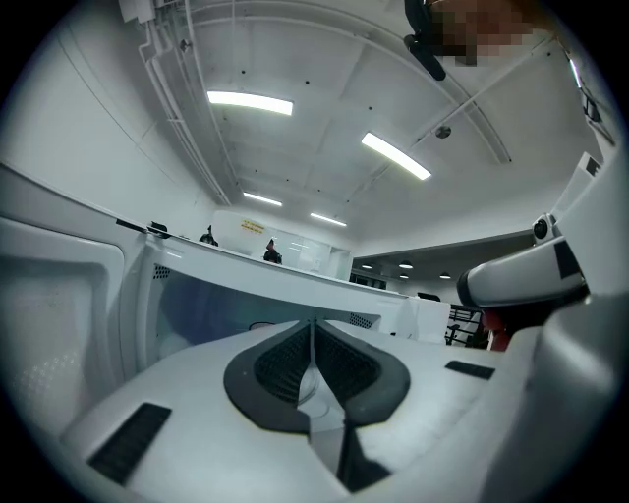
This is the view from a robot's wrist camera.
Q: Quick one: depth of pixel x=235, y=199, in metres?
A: approximately 5.311m
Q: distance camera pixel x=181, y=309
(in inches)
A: approximately 8.4in
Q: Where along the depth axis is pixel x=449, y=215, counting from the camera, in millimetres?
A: approximately 2407mm
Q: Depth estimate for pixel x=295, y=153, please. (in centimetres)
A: approximately 333.3cm
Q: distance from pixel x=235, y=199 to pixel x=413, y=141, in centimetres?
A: approximately 588.0cm
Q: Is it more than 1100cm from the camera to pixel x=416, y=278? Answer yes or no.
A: no
